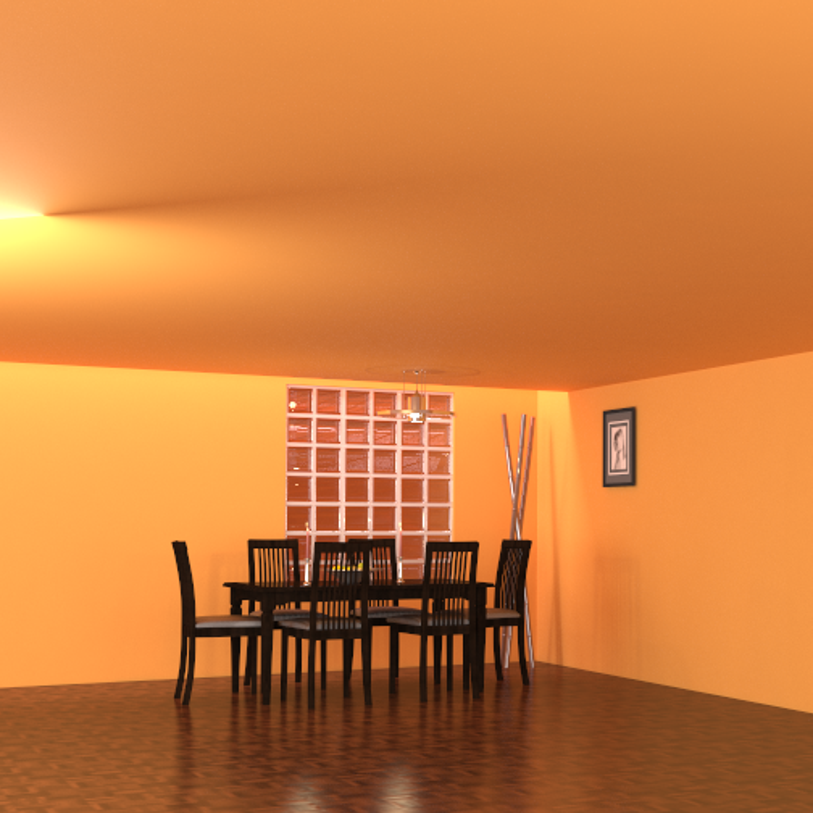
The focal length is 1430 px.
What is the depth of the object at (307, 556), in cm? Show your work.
Opposite edges: (307, 528), (303, 578)
Real size ~ 25.6 cm
Size in the image = sqrt((307 - 303)**2 + (578 - 528)**2) = 50 px
Distance from the camera = focal length * real size / size in the image = 1430 * 25.6 / 50 = 732.2 cm
